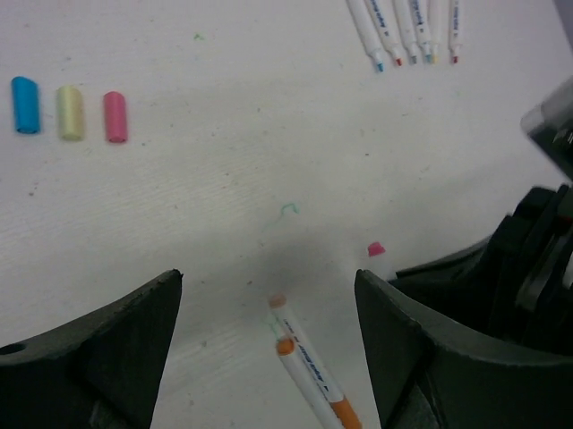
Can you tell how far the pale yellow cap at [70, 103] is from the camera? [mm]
210 millimetres.
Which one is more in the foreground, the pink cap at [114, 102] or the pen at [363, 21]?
The pink cap.
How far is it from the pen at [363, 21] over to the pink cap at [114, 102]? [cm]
24.3 centimetres.
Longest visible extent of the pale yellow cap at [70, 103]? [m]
0.033 metres.
